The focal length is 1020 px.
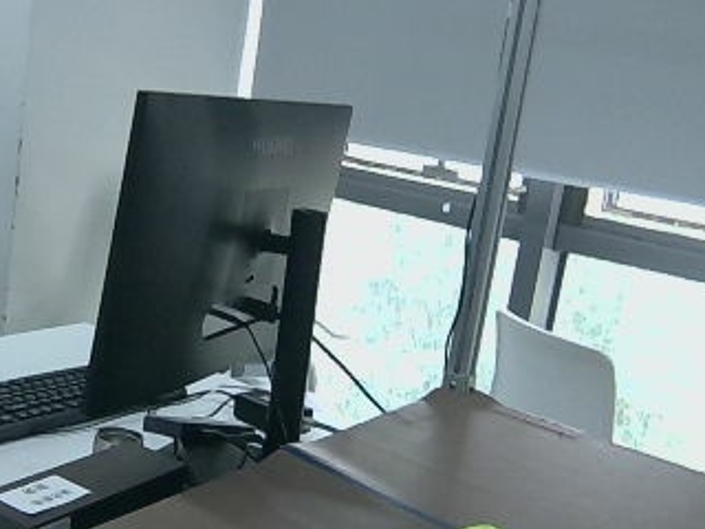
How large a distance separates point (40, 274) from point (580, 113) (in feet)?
4.48

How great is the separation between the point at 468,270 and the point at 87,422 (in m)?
0.53

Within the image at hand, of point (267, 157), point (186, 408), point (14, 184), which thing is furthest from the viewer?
point (14, 184)

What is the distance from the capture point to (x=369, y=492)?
991 mm

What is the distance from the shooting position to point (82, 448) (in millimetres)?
1213

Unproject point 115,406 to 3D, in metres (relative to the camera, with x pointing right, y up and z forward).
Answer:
(-0.232, -0.140, 0.984)

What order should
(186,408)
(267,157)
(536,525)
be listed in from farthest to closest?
(186,408) > (267,157) > (536,525)

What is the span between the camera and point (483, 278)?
51.44 inches

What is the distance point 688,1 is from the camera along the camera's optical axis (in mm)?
2432

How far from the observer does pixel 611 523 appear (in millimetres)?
1030

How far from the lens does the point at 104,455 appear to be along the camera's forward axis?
41.40 inches

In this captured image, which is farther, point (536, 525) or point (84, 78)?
point (84, 78)

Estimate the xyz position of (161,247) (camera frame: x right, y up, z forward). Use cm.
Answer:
(-18.8, 1.6, 99.7)

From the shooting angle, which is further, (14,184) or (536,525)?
(14,184)

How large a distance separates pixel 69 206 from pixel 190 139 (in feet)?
4.98

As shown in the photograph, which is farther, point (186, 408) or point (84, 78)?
point (84, 78)

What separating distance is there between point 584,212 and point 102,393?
6.730 feet

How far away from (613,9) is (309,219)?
161.5 centimetres

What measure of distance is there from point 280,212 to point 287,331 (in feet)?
0.55

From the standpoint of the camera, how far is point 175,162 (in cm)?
98.0

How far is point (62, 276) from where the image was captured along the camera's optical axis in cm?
245.2

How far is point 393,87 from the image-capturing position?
2769 mm

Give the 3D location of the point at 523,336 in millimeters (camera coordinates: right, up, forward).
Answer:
(340, -144, 2100)
